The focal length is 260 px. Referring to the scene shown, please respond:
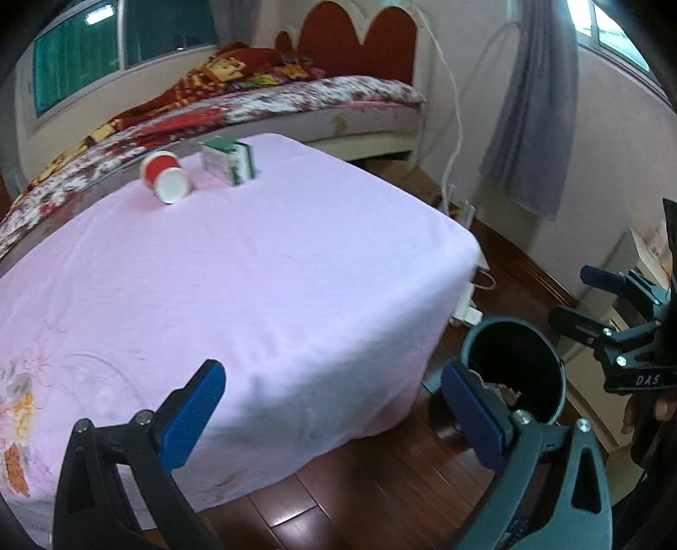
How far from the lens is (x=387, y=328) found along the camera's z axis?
0.190 meters

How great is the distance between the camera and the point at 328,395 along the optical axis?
0.661 ft

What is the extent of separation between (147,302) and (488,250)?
3.673 ft

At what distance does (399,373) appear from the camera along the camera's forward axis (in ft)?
1.035

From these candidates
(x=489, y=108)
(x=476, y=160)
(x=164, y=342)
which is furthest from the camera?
(x=476, y=160)

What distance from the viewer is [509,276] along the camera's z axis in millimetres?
835

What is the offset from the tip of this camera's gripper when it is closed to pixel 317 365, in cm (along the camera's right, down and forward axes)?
(-0.9, 1.6, 3.4)

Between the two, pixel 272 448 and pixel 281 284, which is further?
pixel 272 448

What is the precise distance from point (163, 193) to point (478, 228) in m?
1.094

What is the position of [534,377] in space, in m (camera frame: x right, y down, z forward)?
(0.432, 0.188, 0.399)

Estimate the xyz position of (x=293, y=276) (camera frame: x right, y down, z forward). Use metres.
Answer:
(-0.030, -0.010, 0.205)

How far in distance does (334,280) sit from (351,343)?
0.052 m

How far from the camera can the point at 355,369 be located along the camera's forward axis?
0.194 metres

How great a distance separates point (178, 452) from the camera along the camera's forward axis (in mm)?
64

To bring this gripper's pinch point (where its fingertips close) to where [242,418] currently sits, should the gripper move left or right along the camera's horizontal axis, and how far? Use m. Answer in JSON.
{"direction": "left", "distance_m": 0.057}

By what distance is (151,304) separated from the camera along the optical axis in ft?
0.611

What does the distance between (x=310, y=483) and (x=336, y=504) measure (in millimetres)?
72

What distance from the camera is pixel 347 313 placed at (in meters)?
0.181

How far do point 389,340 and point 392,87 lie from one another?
95.4cm

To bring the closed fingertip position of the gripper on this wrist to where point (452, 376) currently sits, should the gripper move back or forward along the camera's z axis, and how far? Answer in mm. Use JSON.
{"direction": "back", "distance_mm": 34}

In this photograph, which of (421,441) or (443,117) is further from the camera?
(443,117)

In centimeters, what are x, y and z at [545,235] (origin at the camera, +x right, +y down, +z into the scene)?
(79.6, -19.9, 69.7)

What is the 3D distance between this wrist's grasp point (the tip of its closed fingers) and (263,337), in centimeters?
5.9

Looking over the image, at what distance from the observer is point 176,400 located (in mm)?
76

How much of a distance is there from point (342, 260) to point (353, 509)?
1.647ft

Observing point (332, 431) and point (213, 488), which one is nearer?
point (213, 488)

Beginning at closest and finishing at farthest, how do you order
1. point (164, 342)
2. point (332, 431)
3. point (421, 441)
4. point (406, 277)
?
point (164, 342), point (406, 277), point (332, 431), point (421, 441)
